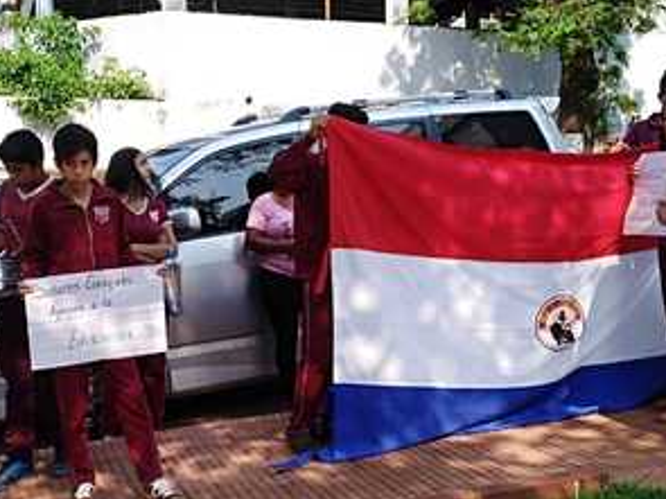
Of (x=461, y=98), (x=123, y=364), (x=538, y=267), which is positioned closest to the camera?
(x=123, y=364)

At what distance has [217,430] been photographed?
20.4 feet

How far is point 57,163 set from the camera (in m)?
4.70

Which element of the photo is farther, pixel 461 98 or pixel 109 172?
pixel 461 98

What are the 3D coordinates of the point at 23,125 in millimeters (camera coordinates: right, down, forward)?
(-5235, -2099, 17811)

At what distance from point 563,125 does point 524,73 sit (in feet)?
10.4

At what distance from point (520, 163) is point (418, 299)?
3.33 feet

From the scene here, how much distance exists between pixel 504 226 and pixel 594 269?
699 millimetres

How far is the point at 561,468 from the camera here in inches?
204

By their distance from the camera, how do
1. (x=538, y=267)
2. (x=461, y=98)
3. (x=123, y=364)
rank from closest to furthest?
1. (x=123, y=364)
2. (x=538, y=267)
3. (x=461, y=98)

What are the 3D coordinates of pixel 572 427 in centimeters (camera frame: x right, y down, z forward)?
(135, 101, 601)

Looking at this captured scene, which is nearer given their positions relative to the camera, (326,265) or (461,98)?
(326,265)

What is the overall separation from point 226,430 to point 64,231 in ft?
6.27

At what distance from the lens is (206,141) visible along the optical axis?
23.2 ft

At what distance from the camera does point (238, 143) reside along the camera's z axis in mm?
6954

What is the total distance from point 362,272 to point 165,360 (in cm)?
157

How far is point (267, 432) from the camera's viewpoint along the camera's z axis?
6.10 meters

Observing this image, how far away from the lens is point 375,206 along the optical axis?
543cm

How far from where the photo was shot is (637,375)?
6.43 meters

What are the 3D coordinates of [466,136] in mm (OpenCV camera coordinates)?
(890, -752, 7274)

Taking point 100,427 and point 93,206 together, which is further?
point 100,427

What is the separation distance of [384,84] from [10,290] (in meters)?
15.0

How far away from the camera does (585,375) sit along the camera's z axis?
6.24 meters
